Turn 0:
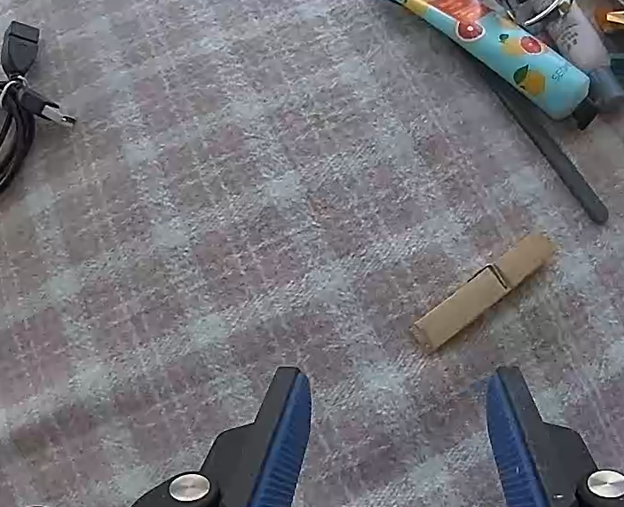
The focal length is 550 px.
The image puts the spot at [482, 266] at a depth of 0.20 m.
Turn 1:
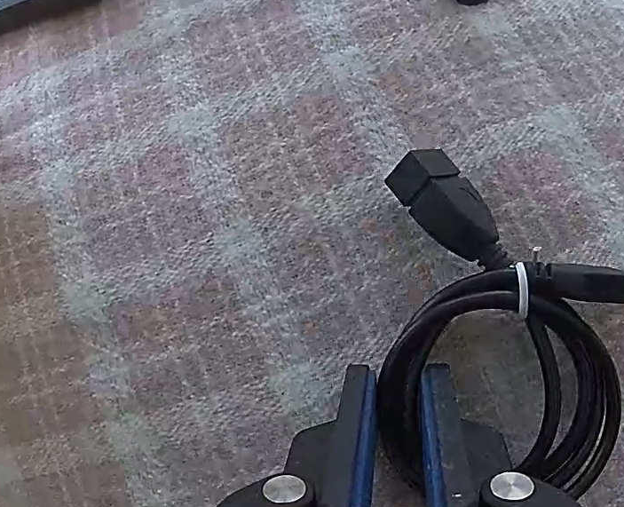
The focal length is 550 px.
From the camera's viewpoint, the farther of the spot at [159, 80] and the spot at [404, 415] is the spot at [159, 80].
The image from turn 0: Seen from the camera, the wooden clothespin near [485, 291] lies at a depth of 0.18 m.
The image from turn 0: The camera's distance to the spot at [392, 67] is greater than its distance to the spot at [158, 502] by 0.15 m.
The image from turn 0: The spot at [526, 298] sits 0.19 m from the camera.
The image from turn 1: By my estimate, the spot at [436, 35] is 0.16 m from the camera.
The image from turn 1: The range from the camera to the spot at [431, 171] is 0.13 m.
